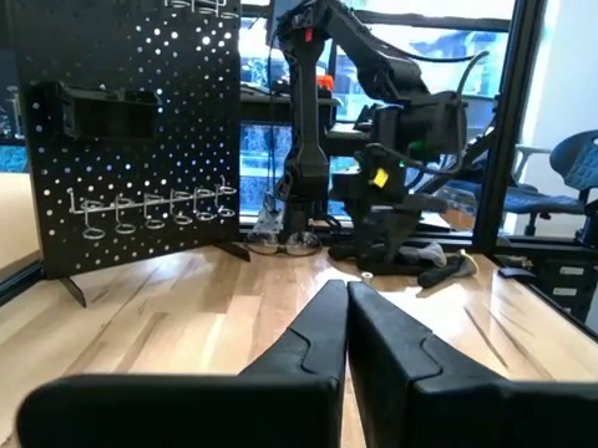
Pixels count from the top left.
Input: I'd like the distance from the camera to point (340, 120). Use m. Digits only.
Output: 1.200
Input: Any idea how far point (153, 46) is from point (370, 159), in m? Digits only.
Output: 0.323
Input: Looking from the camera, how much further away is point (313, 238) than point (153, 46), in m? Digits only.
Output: 0.219
